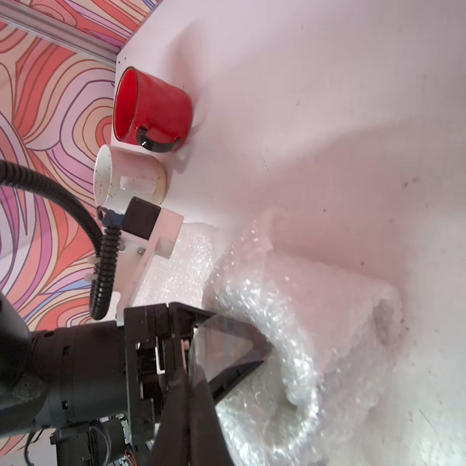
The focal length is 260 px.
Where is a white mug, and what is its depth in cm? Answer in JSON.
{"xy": [128, 173], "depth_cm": 36.5}
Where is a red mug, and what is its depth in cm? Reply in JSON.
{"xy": [152, 115], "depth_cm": 32.8}
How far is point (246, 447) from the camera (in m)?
0.145
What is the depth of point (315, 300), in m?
0.129
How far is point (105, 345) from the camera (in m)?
0.174
